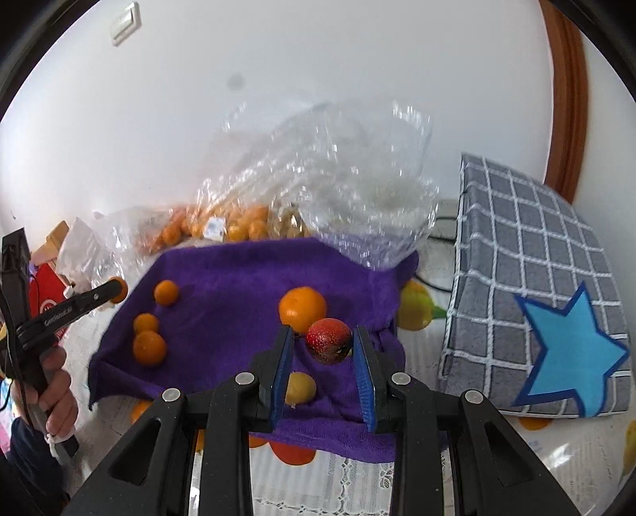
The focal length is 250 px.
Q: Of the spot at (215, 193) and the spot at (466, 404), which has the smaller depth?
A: The closer one is the spot at (466, 404).
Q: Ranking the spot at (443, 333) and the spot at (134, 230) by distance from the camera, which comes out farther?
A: The spot at (134, 230) is more distant.
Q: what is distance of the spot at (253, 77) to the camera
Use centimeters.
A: Somewhere near 29.6 centimetres.
